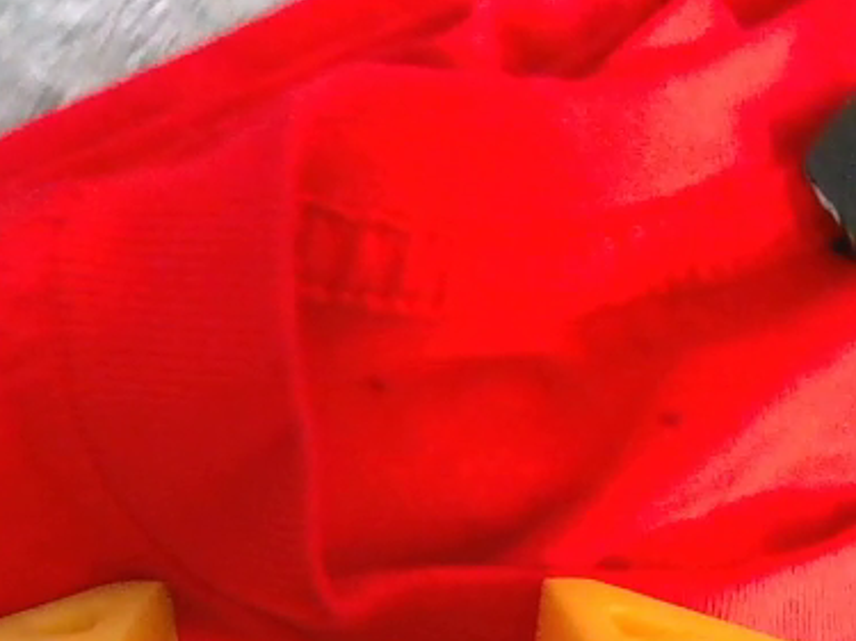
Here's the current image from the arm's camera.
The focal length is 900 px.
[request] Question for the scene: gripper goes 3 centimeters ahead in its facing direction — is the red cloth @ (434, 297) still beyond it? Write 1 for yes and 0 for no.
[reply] 0
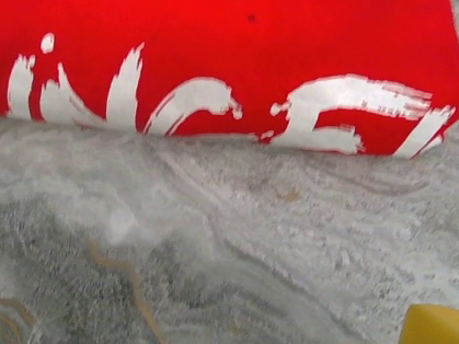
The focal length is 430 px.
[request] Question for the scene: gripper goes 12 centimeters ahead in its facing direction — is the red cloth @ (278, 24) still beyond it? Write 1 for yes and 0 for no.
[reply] 0
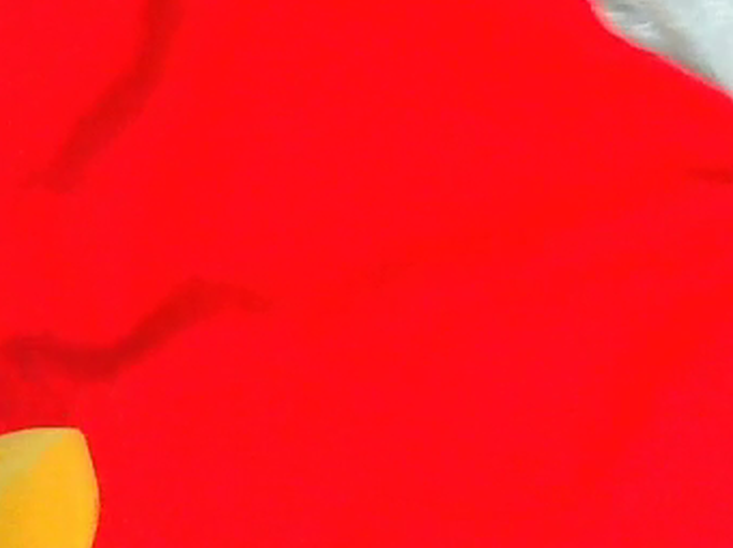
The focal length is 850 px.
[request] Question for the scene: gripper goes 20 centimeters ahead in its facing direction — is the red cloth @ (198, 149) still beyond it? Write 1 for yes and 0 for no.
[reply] 0
